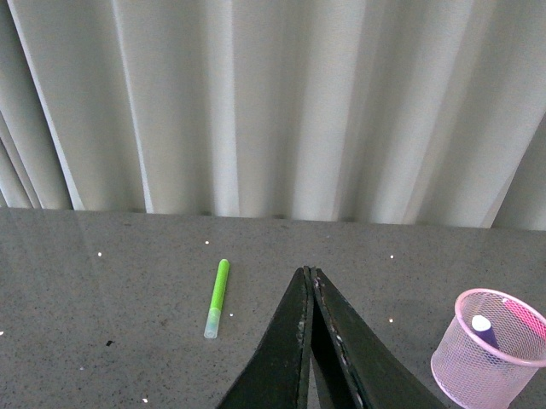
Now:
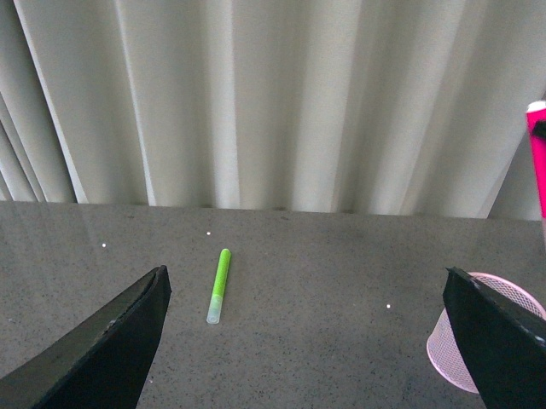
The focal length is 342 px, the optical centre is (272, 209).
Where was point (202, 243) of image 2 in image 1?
[200, 252]
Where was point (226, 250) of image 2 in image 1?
[225, 261]
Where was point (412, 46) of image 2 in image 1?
[416, 53]
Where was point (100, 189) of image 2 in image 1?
[96, 196]
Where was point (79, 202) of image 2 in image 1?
[75, 209]
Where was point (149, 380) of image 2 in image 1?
[143, 399]
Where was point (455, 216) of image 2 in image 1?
[458, 225]
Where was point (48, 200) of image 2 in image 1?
[43, 207]
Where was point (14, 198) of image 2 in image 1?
[9, 205]
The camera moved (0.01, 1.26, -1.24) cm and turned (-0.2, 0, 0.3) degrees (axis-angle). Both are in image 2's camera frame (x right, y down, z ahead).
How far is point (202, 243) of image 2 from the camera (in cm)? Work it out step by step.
In image 1: (200, 252)
Lens distortion: small
Corrected for the turn = (200, 252) rotated by (0.2, 0, -0.3) degrees = (200, 251)
Parallax in y = 251 - 243 = 8 px, too small to triangulate
Depth: about 56.0 cm
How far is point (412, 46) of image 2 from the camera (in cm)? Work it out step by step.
In image 1: (416, 53)
Lens distortion: small
Corrected for the turn = (416, 53) rotated by (0.2, 0, -0.3) degrees = (415, 51)
Parallax in y = 51 - 46 = 5 px, too small to triangulate
Depth: about 50.8 cm
